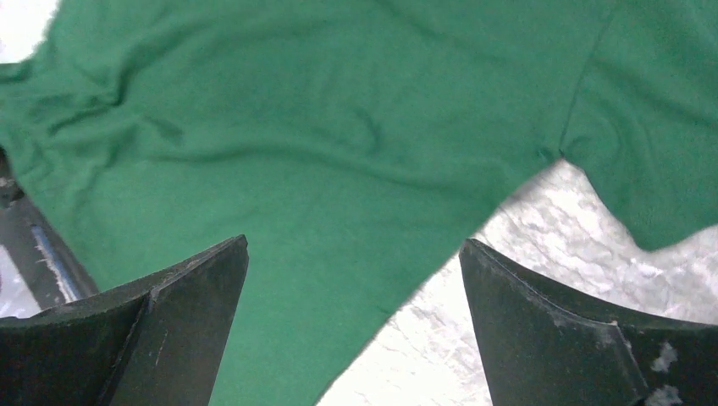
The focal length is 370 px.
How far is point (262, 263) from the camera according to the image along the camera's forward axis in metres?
0.312

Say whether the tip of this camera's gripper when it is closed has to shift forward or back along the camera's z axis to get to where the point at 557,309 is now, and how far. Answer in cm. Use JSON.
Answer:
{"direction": "back", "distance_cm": 7.3}

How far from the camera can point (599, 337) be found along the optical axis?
0.061 m

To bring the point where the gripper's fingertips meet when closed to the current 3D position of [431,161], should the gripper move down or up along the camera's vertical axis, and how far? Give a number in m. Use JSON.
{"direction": "up", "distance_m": 0.047}

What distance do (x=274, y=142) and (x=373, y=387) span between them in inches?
8.24

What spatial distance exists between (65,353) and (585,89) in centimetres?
26.7

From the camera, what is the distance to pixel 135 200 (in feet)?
1.175

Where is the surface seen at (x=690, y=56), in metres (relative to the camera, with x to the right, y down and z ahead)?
(0.186, -0.083, 0.209)

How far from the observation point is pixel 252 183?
12.27 inches

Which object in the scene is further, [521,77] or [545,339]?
[521,77]

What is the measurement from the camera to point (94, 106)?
0.361 meters

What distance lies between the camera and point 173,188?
1.123 ft

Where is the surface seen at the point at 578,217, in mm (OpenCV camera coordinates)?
(137, 11, 234)

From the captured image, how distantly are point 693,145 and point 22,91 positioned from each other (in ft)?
1.876

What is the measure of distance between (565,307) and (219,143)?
0.300 m

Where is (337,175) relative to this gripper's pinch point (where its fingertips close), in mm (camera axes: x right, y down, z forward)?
(-16, -39, 137)

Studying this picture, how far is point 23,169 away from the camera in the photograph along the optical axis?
355 millimetres

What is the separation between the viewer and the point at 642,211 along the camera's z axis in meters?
0.216

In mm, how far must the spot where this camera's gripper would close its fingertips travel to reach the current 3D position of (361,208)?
132

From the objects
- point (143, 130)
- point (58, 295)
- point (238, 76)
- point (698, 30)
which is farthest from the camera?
point (58, 295)

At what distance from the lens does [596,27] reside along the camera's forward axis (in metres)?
0.223

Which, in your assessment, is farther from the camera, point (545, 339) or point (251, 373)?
point (251, 373)

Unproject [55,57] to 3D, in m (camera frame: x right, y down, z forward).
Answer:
(-0.336, -0.156, 0.394)

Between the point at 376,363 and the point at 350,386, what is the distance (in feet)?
0.103

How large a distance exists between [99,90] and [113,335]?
0.393 m

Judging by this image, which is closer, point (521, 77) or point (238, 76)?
point (521, 77)

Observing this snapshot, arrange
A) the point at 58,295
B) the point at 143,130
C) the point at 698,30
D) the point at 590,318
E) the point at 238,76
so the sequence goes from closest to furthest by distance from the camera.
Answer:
1. the point at 590,318
2. the point at 698,30
3. the point at 238,76
4. the point at 143,130
5. the point at 58,295
